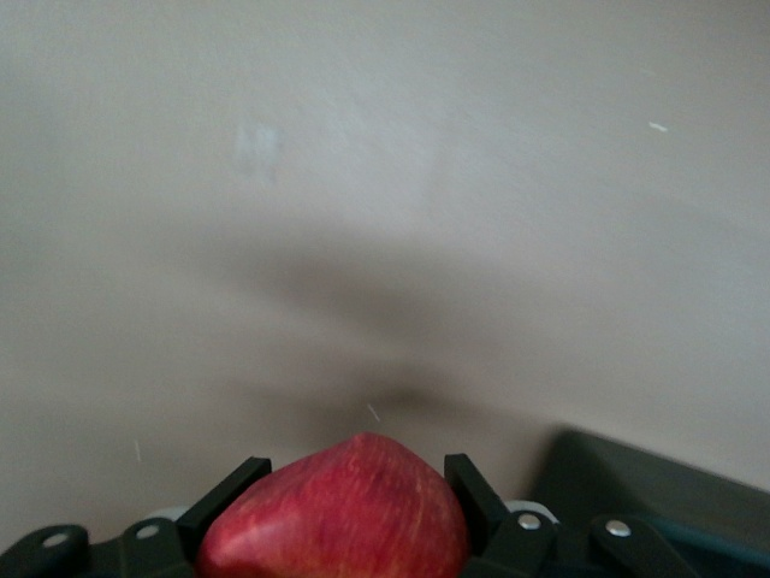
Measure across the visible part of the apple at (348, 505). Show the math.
Actual size ≈ 5.7 cm
Edges: (231, 505), (458, 505)
Apparent size = 458 - 231 = 227 px
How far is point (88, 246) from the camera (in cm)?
25.9
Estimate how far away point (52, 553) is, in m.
0.099
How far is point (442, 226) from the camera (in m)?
0.261
